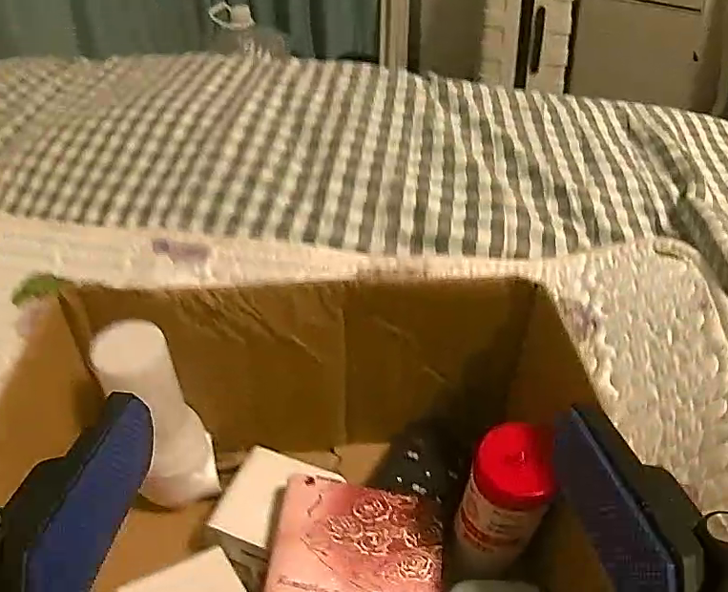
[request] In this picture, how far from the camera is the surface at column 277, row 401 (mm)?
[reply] 276 mm
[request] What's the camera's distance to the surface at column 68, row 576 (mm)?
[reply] 74 mm
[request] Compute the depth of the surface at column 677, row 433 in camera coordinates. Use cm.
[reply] 24.6 cm
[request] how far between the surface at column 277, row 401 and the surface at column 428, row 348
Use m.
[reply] 0.076 m
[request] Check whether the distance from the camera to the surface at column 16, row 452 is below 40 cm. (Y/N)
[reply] Y
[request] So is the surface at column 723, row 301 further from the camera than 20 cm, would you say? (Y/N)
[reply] Y
